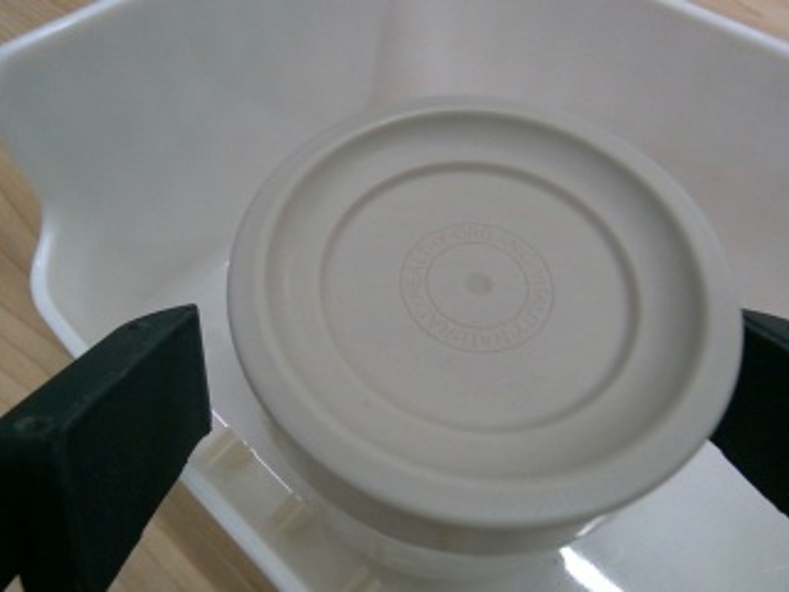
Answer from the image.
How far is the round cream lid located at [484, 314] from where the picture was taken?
Estimated at 8.6 centimetres.
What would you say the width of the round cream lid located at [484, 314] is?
I'd estimate 7.2 centimetres.
